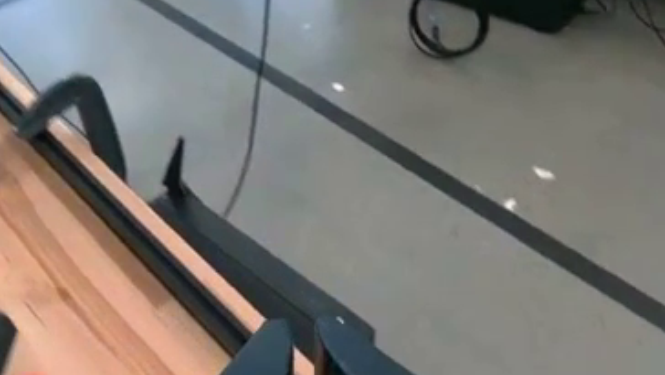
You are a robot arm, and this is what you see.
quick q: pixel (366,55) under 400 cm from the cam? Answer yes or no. yes
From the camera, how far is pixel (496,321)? 148.2 cm
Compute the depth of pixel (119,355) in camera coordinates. 42.0 cm
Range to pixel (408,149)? 193.5 cm
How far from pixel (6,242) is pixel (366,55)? 193.8 cm
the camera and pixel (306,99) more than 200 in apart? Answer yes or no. no
